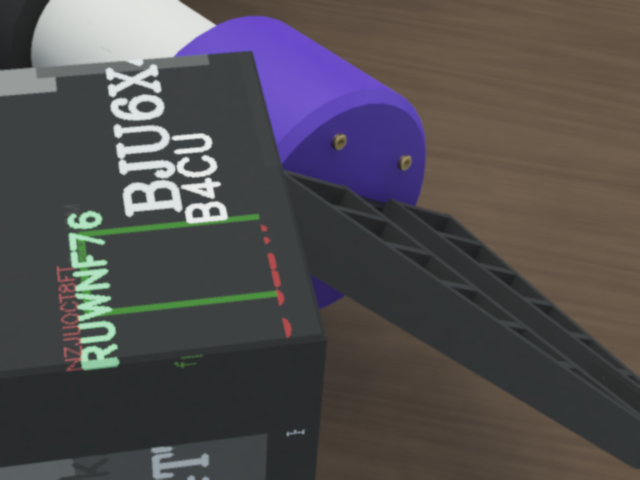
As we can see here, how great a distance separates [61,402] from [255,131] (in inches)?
2.51

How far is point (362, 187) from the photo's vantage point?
1.361ft

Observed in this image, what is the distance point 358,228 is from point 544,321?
0.199 feet

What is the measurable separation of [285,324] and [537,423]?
25.6cm

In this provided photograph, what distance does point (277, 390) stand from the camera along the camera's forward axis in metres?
0.23

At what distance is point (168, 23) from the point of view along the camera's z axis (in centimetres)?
44.5

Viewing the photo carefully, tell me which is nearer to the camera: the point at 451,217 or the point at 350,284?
the point at 350,284

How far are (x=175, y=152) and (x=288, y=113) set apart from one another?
144 millimetres

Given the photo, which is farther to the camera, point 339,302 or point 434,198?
point 434,198

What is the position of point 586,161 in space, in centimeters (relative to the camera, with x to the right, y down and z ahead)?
(10.6, -3.1, 55.0)

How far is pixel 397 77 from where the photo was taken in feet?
1.91

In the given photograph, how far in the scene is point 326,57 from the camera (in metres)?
0.41

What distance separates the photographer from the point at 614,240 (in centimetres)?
52.0

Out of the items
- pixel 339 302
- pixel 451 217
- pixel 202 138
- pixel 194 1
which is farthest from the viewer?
pixel 194 1

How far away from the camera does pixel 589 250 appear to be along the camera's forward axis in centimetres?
51.6

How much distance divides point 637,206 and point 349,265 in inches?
8.19

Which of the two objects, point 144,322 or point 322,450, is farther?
point 322,450

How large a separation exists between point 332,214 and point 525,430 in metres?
0.13

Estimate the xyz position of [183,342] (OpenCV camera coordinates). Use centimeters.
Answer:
(-2.1, 1.6, 21.6)

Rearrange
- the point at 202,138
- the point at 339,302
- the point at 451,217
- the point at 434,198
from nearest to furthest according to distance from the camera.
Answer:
the point at 202,138
the point at 451,217
the point at 339,302
the point at 434,198

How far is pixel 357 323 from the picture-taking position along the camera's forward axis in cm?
48.5

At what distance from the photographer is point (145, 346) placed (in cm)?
21.5

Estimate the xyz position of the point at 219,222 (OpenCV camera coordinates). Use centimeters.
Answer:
(-1.7, -0.3, 23.4)
